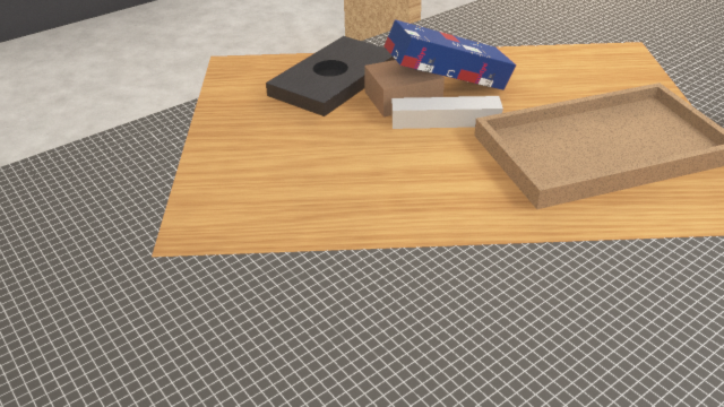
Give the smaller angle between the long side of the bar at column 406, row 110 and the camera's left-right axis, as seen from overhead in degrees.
Approx. 1 degree
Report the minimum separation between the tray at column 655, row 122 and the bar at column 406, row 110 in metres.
Approx. 0.008 meters
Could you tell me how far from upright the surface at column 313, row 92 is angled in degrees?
Approx. 89 degrees
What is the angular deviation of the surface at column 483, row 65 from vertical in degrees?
Approx. 0 degrees
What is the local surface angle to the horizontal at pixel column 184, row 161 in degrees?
Approx. 1 degree
